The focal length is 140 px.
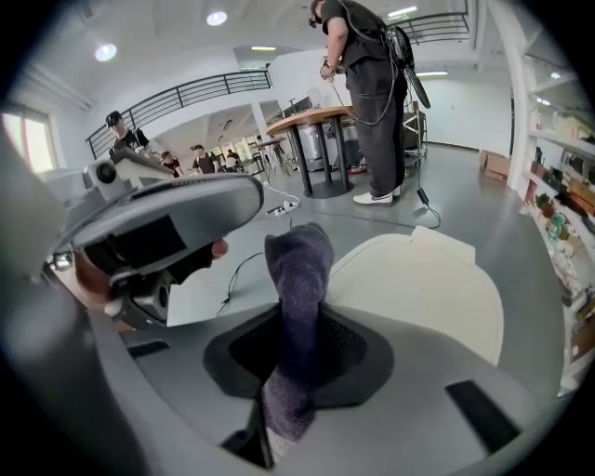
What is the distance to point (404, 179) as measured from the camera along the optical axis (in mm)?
1269

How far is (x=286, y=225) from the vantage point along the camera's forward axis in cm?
110.9

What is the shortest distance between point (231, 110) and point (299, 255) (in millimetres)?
5750

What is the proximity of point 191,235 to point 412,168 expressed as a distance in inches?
90.92

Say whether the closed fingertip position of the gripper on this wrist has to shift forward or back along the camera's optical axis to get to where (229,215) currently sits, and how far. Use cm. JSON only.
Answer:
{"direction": "back", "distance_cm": 3.6}

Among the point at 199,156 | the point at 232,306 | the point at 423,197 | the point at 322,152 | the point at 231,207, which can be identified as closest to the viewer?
the point at 231,207

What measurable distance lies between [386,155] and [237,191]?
1.017 metres

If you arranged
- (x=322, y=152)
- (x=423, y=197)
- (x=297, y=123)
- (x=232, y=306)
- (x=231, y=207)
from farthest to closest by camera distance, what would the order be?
(x=322, y=152)
(x=297, y=123)
(x=423, y=197)
(x=232, y=306)
(x=231, y=207)

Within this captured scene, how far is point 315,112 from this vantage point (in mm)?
764

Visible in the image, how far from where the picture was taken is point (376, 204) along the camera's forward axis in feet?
3.373

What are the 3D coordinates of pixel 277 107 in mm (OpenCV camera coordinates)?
(-805, -4824, 4283)

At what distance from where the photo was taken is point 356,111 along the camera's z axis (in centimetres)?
67.7

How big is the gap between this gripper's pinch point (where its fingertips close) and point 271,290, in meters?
0.598

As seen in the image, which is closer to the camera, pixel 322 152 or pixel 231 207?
pixel 231 207

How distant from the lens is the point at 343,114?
93.5cm

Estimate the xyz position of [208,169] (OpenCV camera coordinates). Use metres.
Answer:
(-1.836, -1.303, 2.446)

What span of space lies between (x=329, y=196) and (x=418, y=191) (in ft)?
2.565

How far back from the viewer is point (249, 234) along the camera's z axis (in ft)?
3.770

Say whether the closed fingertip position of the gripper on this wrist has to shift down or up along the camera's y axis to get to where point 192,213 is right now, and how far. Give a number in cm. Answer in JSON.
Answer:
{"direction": "up", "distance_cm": 6.3}

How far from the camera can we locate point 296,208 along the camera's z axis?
132.1cm

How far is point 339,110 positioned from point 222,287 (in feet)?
4.491

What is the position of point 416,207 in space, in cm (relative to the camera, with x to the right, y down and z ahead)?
(87.3, -19.0, 85.8)

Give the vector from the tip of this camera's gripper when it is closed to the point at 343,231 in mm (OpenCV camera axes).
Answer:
(294, -62, 766)

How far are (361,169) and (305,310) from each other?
6.884 feet

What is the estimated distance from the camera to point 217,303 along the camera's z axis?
0.633 m

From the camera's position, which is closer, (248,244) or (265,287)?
(265,287)

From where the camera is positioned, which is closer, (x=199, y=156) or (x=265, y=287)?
(x=265, y=287)
